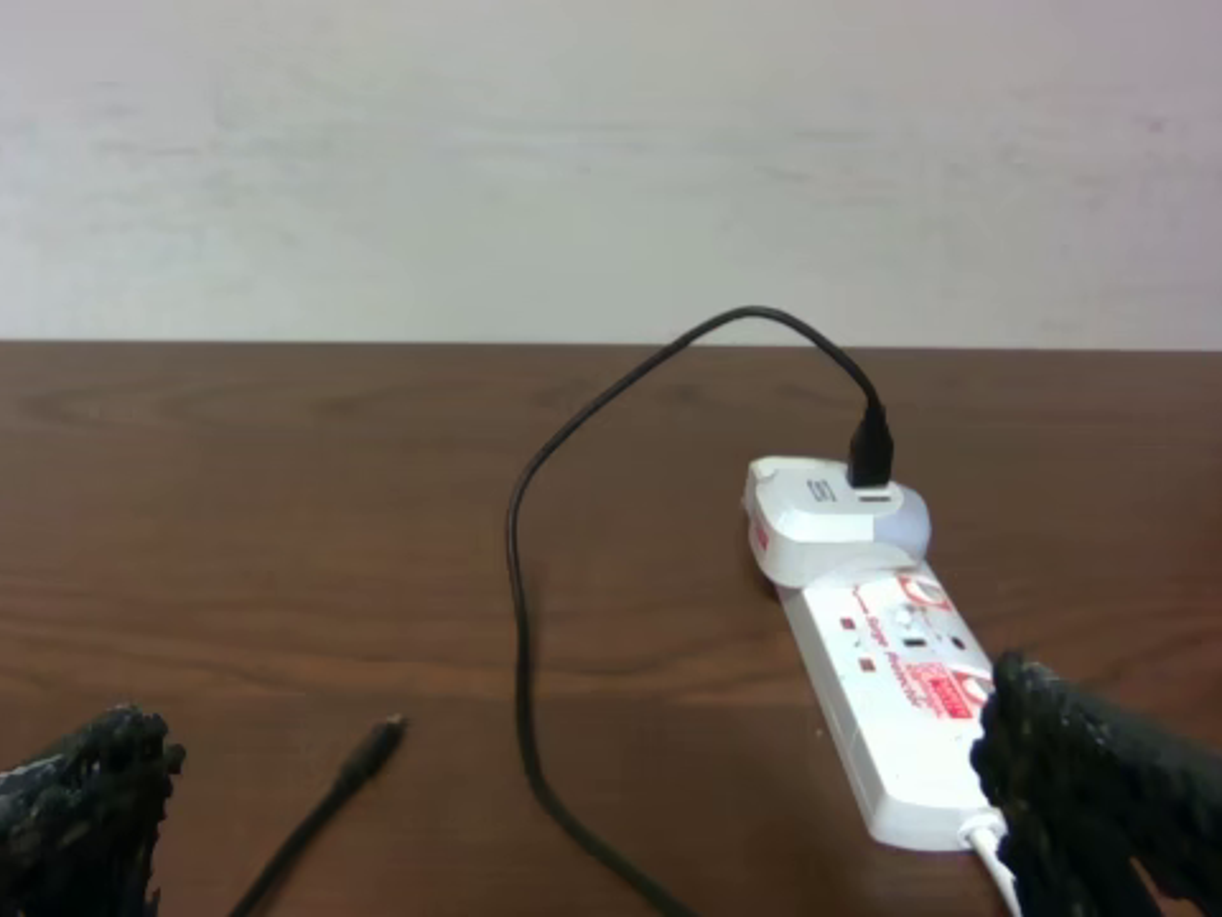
the white adapter at pixel (x=897, y=663) distance from viewpoint (centimeters): 28.5
the white adapter at pixel (x=897, y=663) width across (centimeters): 6.0
real length of the white adapter at pixel (x=897, y=663) (centimeters): 15.1
